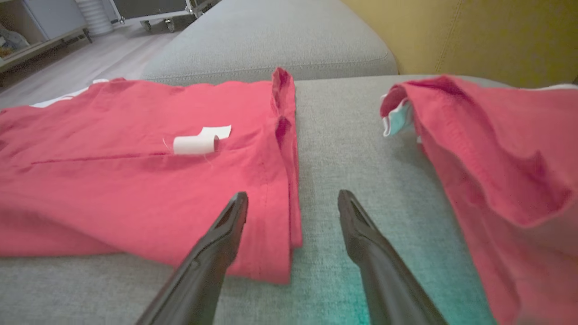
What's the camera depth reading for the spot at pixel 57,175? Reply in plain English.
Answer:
The z-distance from the camera to the spot at pixel 57,175 is 5.9 in.
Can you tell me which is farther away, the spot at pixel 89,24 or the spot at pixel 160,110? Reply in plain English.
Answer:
When the spot at pixel 89,24 and the spot at pixel 160,110 are compared by camera distance, the farther is the spot at pixel 89,24.
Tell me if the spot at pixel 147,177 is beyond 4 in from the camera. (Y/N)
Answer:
Y
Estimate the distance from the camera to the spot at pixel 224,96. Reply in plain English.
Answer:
The camera sees the spot at pixel 224,96 at a depth of 9.3 in.
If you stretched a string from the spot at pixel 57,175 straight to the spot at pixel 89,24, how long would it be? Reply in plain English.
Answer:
The actual distance between the spot at pixel 57,175 and the spot at pixel 89,24 is close to 130.7 in.
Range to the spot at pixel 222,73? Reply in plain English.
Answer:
Along the camera's viewing axis, the spot at pixel 222,73 is 16.4 in out.
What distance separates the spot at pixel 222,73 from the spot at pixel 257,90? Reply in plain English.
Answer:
Between the spot at pixel 222,73 and the spot at pixel 257,90, the distance is 9.1 in.
